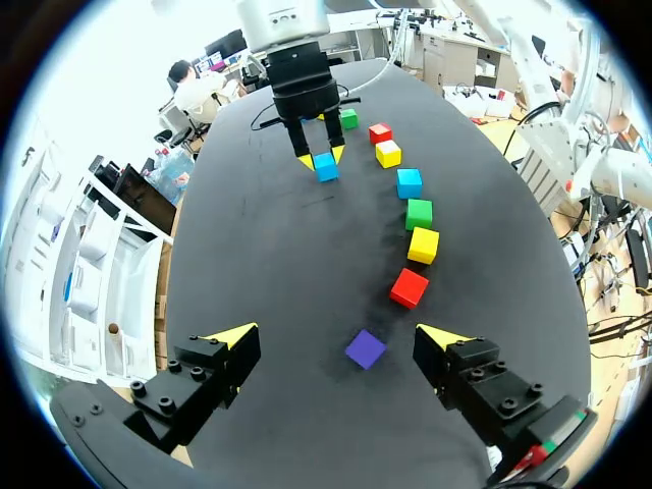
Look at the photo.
**Question:** the depth at the purple cube located at x=365, y=347? Use cm. No need to be exact.
**Answer:** 19 centimetres

**Question:** I'd like to know which is nearer the camera: the point at x=413, y=186 or the point at x=440, y=385.
**Answer:** The point at x=440, y=385

**Question:** How much distance separates the camera from the point at x=161, y=302? Use cm. No need to be exact.
**Answer:** 113 centimetres

**Question:** camera to the point at x=398, y=69 distance pls
Use cm. No need to be exact.
**Answer:** 51 centimetres

**Question:** Estimate the camera's range to the point at x=296, y=67. Use cm. No need to be exact.
**Answer:** 16 centimetres

**Question:** How far away from the viewer does the point at x=415, y=137 sit? Use cm. No need to be exact.
**Answer:** 34 centimetres

**Question:** What depth would a depth sensor at the camera report for the point at x=384, y=382? Use cm. No need to be exact.
**Answer:** 20 centimetres

